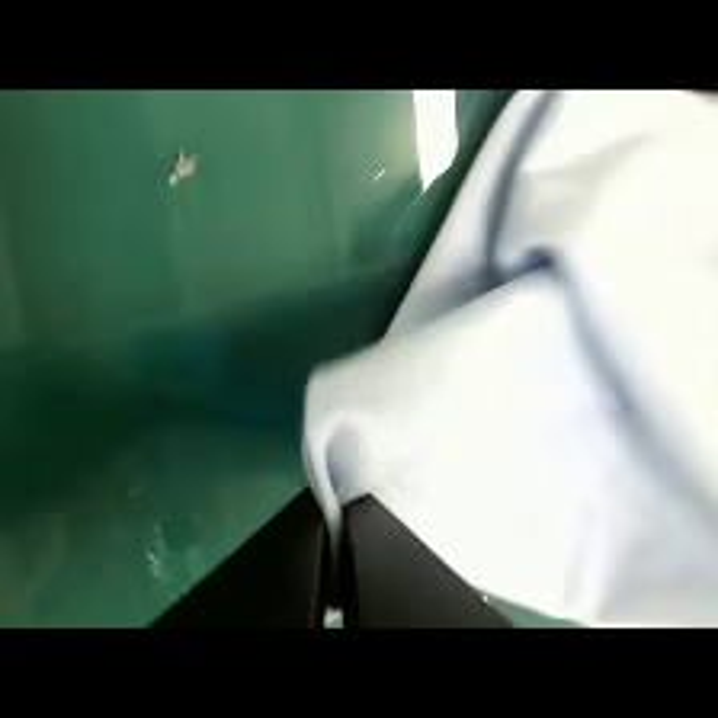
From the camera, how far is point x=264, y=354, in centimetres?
19.3 centimetres

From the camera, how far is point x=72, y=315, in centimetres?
16.5 centimetres

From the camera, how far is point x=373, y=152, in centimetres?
19.5 centimetres

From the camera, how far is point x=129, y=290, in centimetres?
17.0 centimetres

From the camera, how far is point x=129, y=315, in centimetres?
17.2 centimetres

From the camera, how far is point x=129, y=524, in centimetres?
18.3 centimetres

